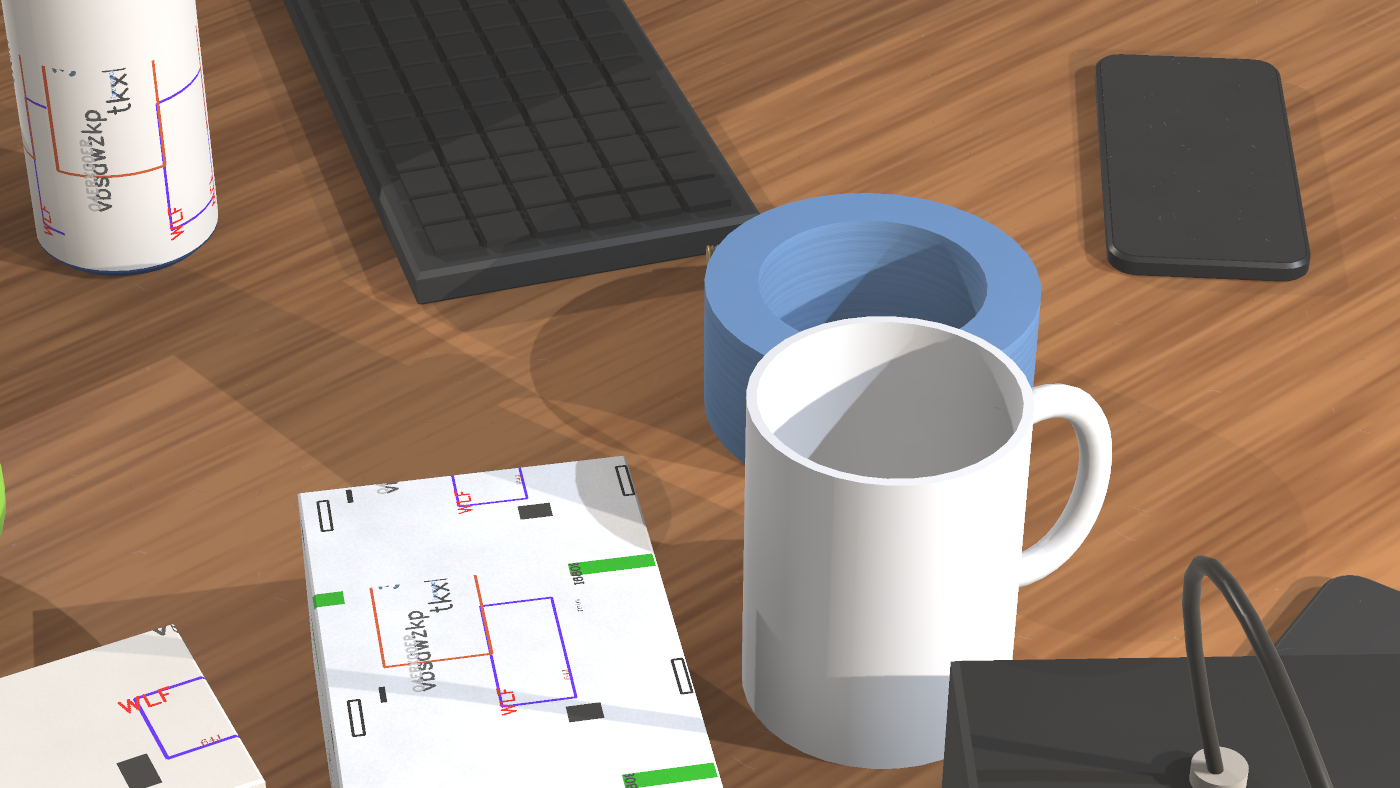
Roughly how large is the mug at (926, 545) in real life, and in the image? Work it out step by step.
Physical size ≈ 12.9 cm
Edges: (923, 764), (930, 321)
Apparent size = sqrt((930 - 923)^2 + (764 - 321)^2) = 443 px
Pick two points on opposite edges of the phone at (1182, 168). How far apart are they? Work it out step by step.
Physical size ≈ 7.5 cm
Edges: (1101, 174), (1294, 161)
Apparent size = sqrt((1294 - 1101)^2 + (174 - 161)^2) = 193 px
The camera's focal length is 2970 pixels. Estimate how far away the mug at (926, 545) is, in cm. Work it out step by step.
Depth = focal length * physical size / apparent size = 2970 * 12.9 / 443 = 86.5 cm
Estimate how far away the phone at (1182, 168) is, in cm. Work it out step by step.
Depth = focal length * physical size / apparent size = 2970 * 7.5 / 193 = 115.4 cm
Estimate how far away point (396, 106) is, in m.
1.136
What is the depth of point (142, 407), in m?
1.007
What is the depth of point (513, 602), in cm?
82.1
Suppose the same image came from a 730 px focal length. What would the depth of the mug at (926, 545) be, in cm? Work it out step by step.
Depth = focal length * physical size / apparent size = 730 * 12.9 / 443 = 21.3 cm
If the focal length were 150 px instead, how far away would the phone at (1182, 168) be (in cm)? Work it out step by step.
Depth = focal length * physical size / apparent size = 150 * 7.5 / 193 = 5.8 cm
